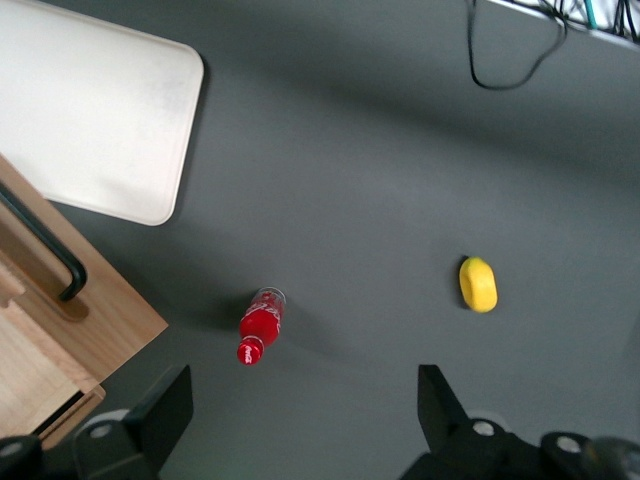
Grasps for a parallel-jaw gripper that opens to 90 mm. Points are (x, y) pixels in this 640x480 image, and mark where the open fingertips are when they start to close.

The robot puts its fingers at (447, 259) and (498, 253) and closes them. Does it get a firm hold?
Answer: No

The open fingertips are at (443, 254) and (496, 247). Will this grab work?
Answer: No

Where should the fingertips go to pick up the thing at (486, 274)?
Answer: [[449, 295], [501, 281]]

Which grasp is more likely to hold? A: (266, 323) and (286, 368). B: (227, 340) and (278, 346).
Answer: B

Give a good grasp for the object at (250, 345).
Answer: [[234, 336], [273, 349]]

